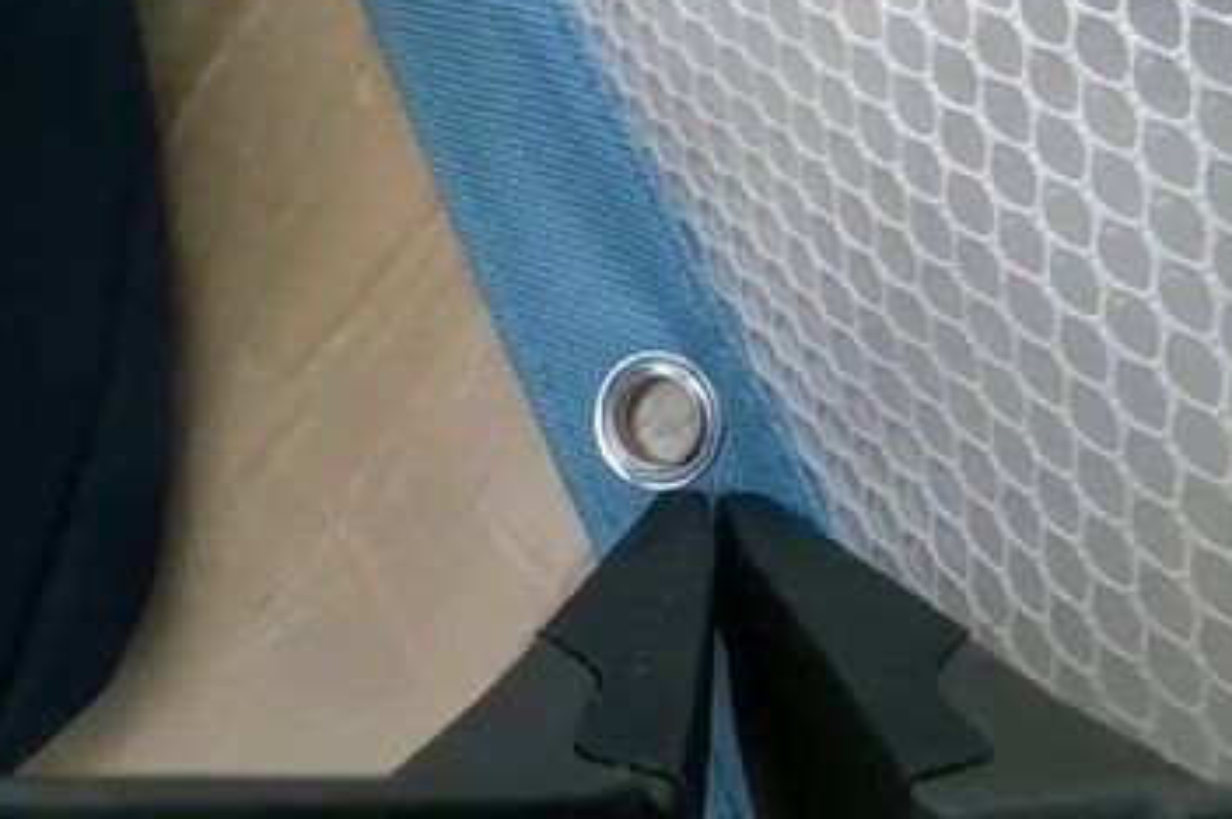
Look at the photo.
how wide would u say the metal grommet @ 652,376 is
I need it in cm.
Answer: Approximately 1.3 cm
